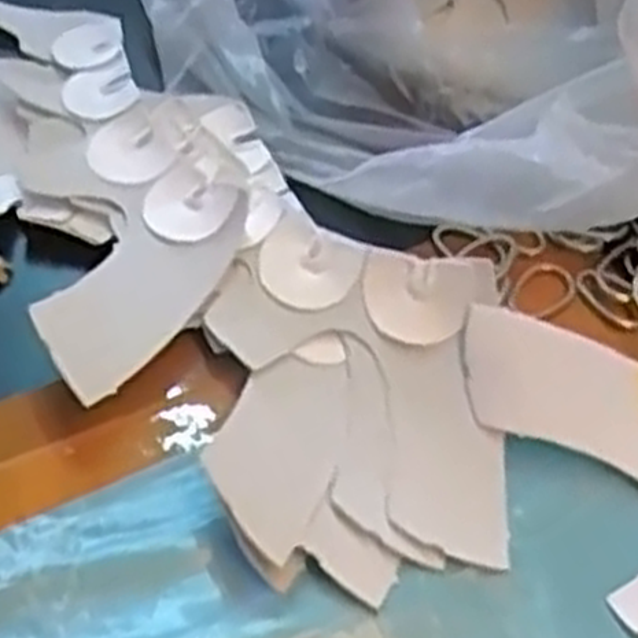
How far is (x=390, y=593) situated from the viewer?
319 mm

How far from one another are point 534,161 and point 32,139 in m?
0.187

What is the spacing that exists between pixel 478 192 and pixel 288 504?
0.123m

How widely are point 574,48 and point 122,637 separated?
248 millimetres

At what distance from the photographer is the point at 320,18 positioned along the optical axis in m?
0.451

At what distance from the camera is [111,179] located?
0.395 meters

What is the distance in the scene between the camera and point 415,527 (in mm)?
325

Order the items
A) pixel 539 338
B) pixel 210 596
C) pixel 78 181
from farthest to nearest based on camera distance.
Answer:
pixel 78 181, pixel 539 338, pixel 210 596

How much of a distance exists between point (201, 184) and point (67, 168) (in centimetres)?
5.2

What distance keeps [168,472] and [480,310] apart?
10.7 cm

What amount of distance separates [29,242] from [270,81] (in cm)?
11.0

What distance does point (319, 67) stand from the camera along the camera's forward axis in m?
0.443

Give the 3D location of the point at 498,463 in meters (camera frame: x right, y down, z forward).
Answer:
(0.055, 0.043, 0.339)

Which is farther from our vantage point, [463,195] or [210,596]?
[463,195]

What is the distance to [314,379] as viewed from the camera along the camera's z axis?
0.352 meters

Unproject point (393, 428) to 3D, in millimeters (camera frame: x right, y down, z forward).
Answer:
(23, 33, 342)

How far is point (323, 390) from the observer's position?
350 millimetres

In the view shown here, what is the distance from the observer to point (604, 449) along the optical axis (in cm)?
34.4

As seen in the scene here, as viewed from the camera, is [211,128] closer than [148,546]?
No

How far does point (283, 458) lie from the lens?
330 mm

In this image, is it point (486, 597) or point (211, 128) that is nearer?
point (486, 597)

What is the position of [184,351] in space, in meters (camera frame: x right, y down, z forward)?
(-0.043, 0.010, 0.362)

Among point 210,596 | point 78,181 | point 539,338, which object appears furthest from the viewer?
point 78,181
